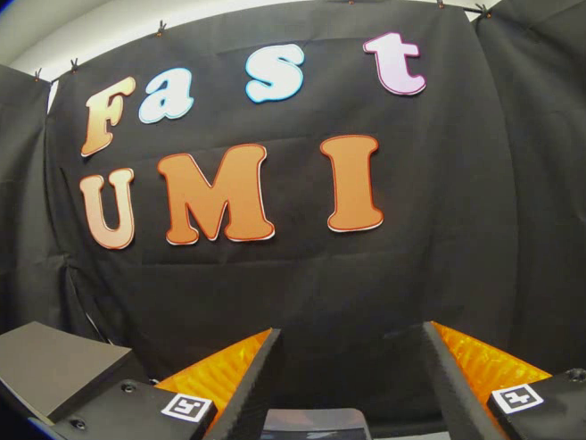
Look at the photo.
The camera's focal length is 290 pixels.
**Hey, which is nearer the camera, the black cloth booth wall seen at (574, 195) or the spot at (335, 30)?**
The black cloth booth wall seen at (574, 195) is closest.

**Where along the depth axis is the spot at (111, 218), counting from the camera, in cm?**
95 cm or so.

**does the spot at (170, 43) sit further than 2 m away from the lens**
no

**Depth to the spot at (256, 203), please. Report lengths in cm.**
It's about 90 cm away.

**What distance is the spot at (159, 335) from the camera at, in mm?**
Depth: 1014 mm.

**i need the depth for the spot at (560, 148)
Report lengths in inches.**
I'd estimate 23 in.

